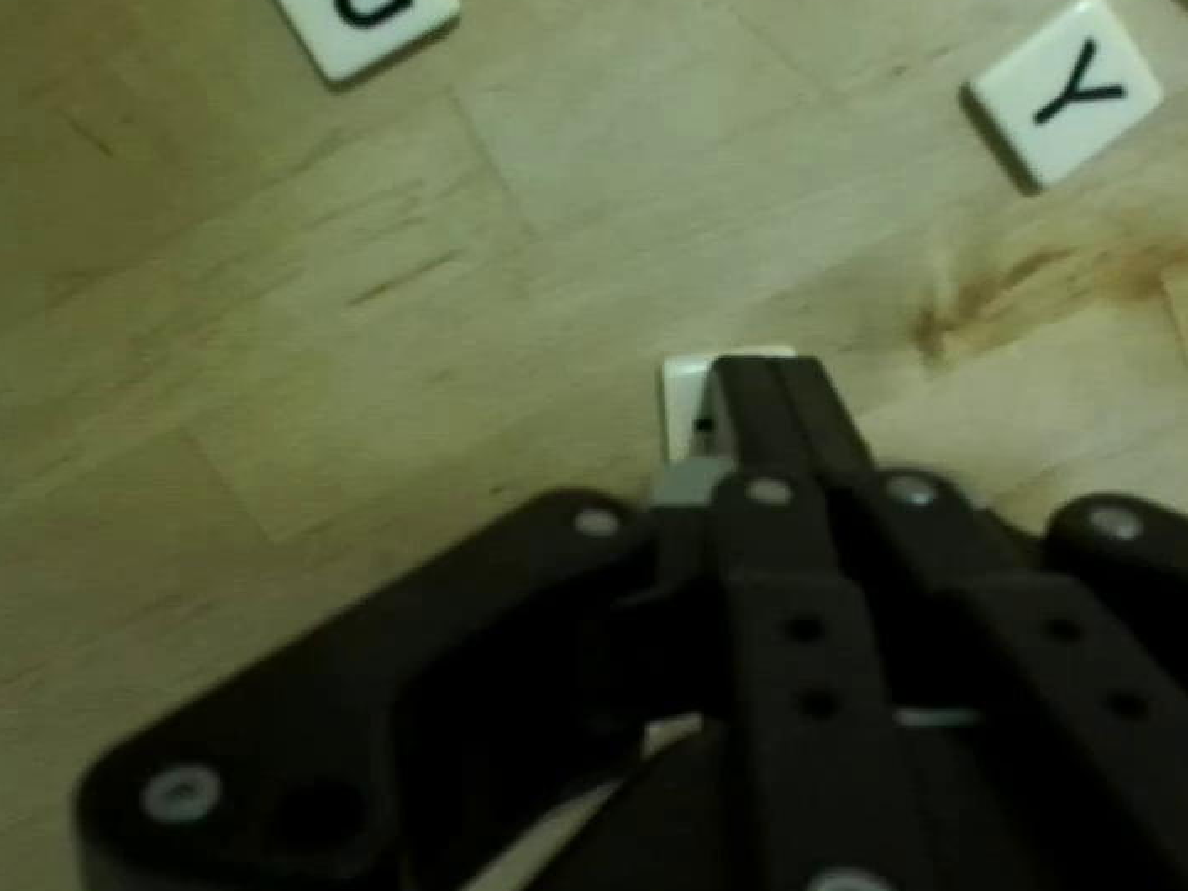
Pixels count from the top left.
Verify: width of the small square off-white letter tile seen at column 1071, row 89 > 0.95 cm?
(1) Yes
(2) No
1
